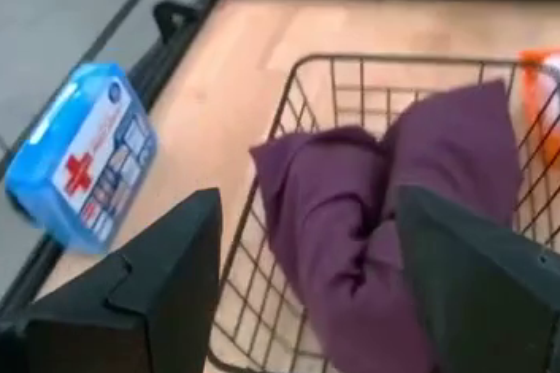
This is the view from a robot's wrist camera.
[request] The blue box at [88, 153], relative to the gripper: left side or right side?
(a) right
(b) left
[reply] (b)
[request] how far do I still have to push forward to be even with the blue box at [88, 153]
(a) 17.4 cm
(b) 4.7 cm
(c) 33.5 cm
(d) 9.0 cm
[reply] (c)
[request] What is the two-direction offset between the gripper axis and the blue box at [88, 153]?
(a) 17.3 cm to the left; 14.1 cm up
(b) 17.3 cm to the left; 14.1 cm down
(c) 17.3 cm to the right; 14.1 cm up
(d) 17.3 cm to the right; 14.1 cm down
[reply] (b)
